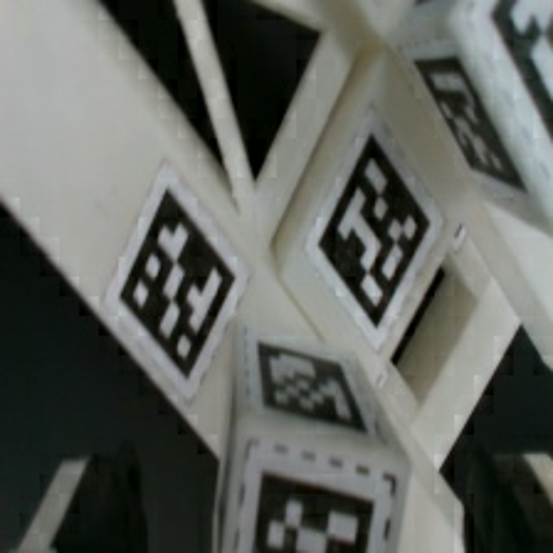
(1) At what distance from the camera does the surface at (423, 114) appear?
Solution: 0.09 metres
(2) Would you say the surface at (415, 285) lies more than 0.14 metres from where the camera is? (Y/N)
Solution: N
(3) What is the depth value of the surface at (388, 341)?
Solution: 0.10 metres
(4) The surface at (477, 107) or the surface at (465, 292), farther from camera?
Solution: the surface at (465, 292)
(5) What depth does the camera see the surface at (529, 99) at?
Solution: 0.06 metres
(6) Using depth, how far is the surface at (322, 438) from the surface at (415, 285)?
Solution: 0.04 metres
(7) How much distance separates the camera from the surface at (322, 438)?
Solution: 0.07 metres
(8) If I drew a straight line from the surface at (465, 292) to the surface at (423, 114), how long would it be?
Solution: 0.11 metres
